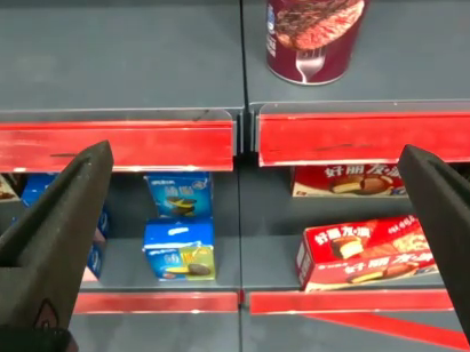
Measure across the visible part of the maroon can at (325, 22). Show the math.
Actual size: about 6.3 cm
Edges: (267, 22), (360, 22)
Apparent size = 360 - 267 = 93 px
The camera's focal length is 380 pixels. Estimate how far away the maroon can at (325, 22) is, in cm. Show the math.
Depth = focal length * actual size / apparent size = 380 * 6.3 / 93 = 25.7 cm
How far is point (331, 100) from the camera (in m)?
0.272
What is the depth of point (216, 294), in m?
0.563
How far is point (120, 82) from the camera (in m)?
0.297
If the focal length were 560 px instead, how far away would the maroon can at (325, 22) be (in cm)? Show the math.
Depth = focal length * actual size / apparent size = 560 * 6.3 / 93 = 37.9 cm
